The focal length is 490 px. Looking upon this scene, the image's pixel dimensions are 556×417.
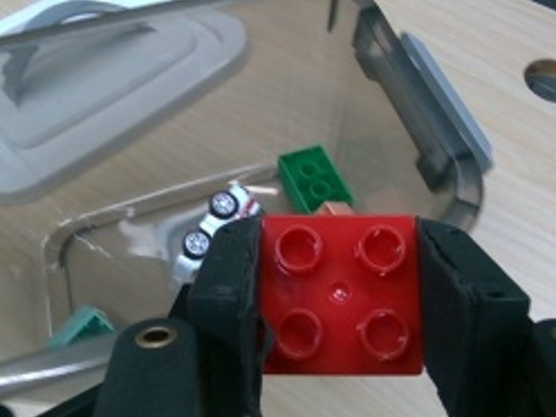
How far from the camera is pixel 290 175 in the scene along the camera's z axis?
310mm

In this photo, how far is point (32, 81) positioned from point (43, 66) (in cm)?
1.2

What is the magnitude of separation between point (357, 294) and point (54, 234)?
0.929 feet

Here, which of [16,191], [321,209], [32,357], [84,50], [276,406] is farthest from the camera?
[16,191]

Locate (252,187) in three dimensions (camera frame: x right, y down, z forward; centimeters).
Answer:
(-1.7, -1.4, 34.0)

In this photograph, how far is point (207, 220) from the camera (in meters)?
0.27

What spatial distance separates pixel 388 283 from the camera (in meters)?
0.09

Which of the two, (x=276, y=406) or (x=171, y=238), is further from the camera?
(x=171, y=238)

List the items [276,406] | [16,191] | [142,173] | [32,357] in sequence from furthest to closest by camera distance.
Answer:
1. [142,173]
2. [16,191]
3. [276,406]
4. [32,357]

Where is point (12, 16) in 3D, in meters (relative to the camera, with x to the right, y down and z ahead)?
(-0.229, -0.165, 0.431)

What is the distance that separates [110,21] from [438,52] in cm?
27.6

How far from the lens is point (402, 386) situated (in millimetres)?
270

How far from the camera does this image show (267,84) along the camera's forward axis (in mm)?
296

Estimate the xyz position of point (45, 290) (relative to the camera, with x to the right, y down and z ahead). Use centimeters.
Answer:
(-14.4, 5.1, 30.6)

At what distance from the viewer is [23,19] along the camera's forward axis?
0.43 m

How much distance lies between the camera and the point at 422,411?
26.3 cm

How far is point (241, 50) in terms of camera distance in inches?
10.63

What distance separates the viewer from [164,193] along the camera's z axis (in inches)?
13.36

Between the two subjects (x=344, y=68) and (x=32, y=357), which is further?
(x=344, y=68)

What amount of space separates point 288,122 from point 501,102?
0.578 feet

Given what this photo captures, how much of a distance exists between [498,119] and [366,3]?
0.593 feet

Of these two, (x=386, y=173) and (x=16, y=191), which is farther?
(x=16, y=191)

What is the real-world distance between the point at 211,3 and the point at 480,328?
21.7 cm
